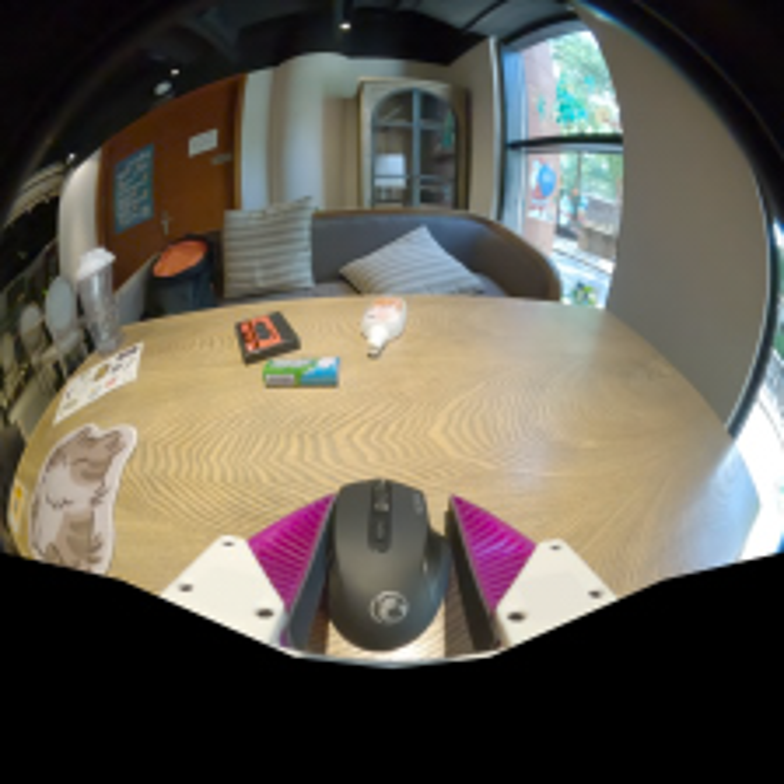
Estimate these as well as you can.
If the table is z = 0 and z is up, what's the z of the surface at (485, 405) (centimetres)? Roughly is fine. Its height is 0 centimeters.
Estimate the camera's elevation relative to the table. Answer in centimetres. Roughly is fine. It's 19 centimeters up.
